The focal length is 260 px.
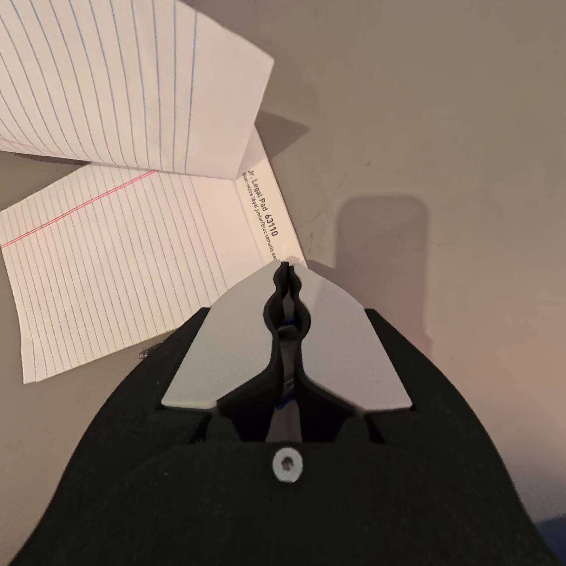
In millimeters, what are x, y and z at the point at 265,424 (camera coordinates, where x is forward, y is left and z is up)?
(147, 10, -83)

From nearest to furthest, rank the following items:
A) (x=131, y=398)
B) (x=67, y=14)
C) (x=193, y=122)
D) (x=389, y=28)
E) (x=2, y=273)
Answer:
1. (x=131, y=398)
2. (x=67, y=14)
3. (x=193, y=122)
4. (x=389, y=28)
5. (x=2, y=273)

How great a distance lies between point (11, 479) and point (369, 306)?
27.7cm

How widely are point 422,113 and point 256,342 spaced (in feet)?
0.50

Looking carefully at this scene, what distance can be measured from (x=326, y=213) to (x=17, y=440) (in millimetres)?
267

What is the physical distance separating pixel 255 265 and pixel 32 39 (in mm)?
122

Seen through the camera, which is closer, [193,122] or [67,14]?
[67,14]

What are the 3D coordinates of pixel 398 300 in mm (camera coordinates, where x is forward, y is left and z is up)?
(138, -64, -10)

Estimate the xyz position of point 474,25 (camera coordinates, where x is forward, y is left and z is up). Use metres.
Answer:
(0.137, -0.103, 0.138)

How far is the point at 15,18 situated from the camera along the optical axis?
9.2 cm

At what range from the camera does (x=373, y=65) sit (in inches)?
5.79

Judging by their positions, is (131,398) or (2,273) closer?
(131,398)

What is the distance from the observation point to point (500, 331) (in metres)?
0.13

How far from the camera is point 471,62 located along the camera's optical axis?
0.14m

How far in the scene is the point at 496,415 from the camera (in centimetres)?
12.6

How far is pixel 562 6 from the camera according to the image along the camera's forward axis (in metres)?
0.13

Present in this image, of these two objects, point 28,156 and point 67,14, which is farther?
point 28,156

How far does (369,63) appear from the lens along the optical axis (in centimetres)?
14.8

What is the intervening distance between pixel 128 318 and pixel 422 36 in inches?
9.51

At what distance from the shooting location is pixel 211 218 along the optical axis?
0.530 feet

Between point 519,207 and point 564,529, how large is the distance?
15.8 cm

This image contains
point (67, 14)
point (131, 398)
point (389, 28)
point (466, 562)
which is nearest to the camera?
point (466, 562)

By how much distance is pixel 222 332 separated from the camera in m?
0.08
